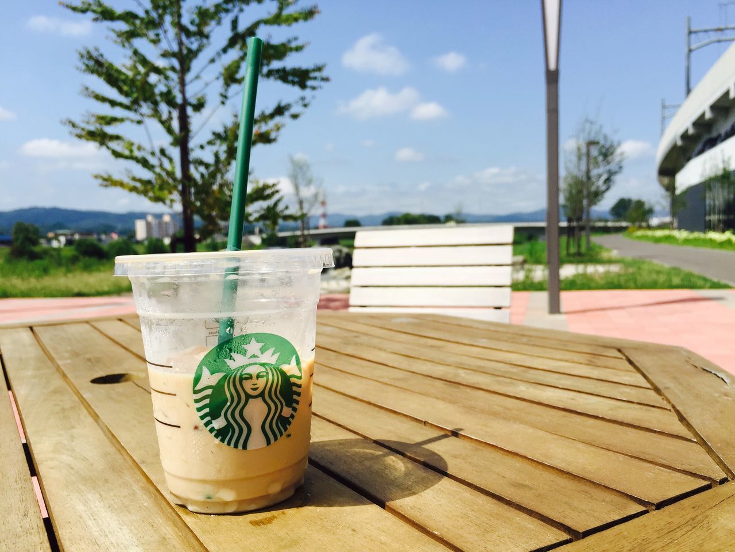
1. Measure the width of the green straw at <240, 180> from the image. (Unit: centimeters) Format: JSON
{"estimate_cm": 0.6}
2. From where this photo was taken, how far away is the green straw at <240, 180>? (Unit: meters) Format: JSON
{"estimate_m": 0.378}
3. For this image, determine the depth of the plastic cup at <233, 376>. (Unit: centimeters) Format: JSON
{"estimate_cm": 35.3}
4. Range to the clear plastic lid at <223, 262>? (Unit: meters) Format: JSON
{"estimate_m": 0.352}
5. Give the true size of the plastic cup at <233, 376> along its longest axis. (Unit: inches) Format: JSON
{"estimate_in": 4.5}
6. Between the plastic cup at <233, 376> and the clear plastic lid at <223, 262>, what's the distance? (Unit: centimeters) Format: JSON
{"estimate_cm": 4.9}
